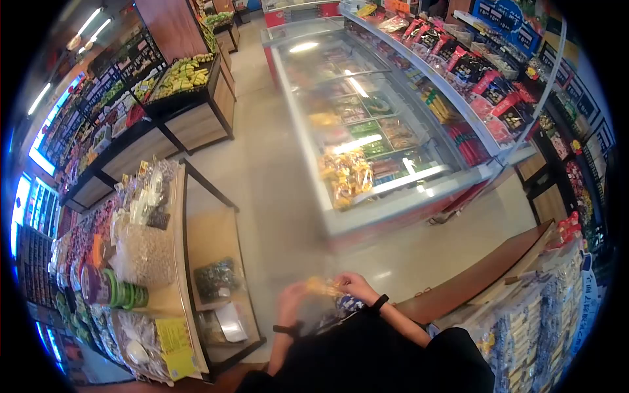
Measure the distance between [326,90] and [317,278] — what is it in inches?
50.04

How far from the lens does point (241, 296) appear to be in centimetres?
125.5

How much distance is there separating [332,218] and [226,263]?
1.00m

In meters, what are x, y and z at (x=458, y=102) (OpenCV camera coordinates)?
(0.653, -0.427, 0.667)

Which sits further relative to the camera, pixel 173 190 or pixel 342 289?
pixel 173 190

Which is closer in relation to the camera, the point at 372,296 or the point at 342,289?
the point at 372,296

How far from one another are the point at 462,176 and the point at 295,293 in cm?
93.0

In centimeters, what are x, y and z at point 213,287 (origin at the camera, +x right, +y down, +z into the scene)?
(-74.7, 67.1, 124.2)

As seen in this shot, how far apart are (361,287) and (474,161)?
843 mm

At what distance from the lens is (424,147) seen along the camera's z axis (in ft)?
3.38

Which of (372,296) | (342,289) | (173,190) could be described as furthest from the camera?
(173,190)

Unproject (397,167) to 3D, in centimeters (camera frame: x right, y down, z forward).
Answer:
(44.6, -15.7, 101.0)

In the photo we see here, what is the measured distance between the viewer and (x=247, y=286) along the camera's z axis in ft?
4.39

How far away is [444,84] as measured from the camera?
704 mm

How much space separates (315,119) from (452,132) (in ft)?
2.68

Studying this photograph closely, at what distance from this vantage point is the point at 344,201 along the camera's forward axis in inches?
32.14

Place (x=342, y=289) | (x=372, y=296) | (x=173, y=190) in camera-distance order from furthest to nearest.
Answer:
(x=173, y=190)
(x=342, y=289)
(x=372, y=296)

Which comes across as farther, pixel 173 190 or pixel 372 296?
pixel 173 190

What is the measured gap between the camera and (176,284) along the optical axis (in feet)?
2.25

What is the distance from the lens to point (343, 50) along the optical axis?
5.404ft

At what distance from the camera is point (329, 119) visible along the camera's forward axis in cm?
120.5

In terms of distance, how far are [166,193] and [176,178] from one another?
0.375ft

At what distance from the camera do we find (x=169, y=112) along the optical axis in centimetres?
142.1
